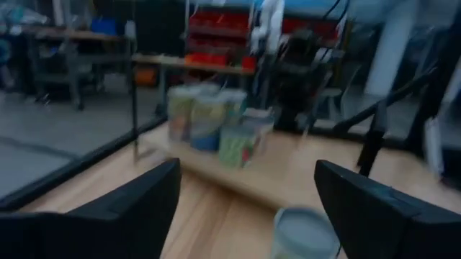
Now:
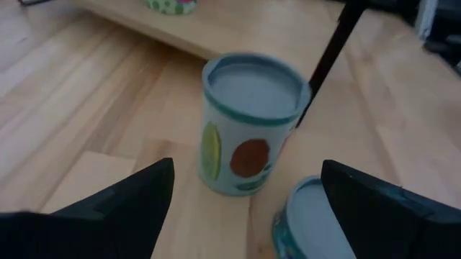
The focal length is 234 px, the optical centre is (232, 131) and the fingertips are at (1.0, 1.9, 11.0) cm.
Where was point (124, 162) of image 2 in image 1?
out of view
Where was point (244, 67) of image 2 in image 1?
[300, 216]
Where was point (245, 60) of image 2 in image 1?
[299, 210]
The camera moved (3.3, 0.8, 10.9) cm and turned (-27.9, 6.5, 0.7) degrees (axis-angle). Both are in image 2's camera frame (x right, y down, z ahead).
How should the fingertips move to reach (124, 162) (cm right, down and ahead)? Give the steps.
Match in image 1: out of view, so can't triangulate
Depth ≈ 18.5 cm
Right of the camera = (x - centre x) · depth / focal length = (124 - 232) · 18.5 / 234 = -8.5 cm
Down from the camera = (y - centre y) · depth / focal length = (162 - 131) · 18.5 / 234 = 2.5 cm
Offset = (right, down, depth) - fingertips = (-8.5, 2.5, 18.5) - (1.0, 1.9, 11.0) = (-9.5, 0.6, 7.5) cm
Between the fingers? no
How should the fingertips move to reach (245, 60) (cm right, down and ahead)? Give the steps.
Match in image 1: (299, 210)
Lens distortion: small, but the shift is too small to rely on once the turn is undone
Depth ≈ 16.1 cm
Right of the camera = (x - centre x) · depth / focal length = (245 - 232) · 16.1 / 234 = 0.9 cm
Down from the camera = (y - centre y) · depth / focal length = (60 - 131) · 16.1 / 234 = -4.9 cm
Offset = (right, down, depth) - fingertips = (0.9, -4.9, 16.1) - (1.0, 1.9, 11.0) = (-0.1, -6.8, 5.1) cm
Between the fingers? no
